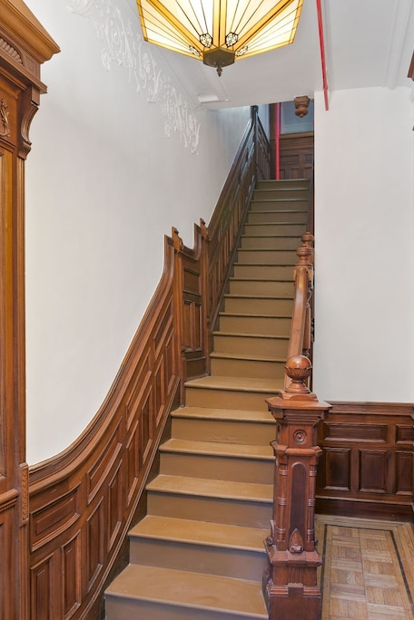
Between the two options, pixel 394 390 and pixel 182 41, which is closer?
pixel 182 41

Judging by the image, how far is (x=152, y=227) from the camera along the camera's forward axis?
11.6 ft

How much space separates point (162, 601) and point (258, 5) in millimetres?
2676

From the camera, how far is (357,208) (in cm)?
451

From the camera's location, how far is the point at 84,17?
2.60 meters

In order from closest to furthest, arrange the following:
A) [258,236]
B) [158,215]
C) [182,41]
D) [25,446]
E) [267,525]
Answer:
1. [25,446]
2. [182,41]
3. [267,525]
4. [158,215]
5. [258,236]

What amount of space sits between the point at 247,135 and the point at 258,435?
4.22 meters

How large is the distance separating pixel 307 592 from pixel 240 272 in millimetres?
3702

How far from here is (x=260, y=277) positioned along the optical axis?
18.1 feet

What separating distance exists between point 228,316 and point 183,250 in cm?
117

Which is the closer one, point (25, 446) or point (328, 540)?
point (25, 446)

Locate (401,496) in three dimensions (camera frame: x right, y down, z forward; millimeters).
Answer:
(1531, 1470, 4151)

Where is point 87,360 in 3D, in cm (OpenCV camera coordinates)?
(-58, 25, 257)

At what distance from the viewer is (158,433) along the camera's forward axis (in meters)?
3.46

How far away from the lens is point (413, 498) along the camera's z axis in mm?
4075

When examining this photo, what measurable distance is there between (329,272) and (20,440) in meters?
3.31

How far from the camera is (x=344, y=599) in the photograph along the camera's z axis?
2.86 meters

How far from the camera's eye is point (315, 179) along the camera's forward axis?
466cm

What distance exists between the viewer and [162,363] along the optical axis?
3.59 m

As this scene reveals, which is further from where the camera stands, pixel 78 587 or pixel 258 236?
pixel 258 236

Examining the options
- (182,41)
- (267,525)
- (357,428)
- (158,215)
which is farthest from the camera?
(357,428)

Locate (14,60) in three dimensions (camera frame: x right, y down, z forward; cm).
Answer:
(-59, -77, 167)

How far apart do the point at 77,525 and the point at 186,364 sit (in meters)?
1.81
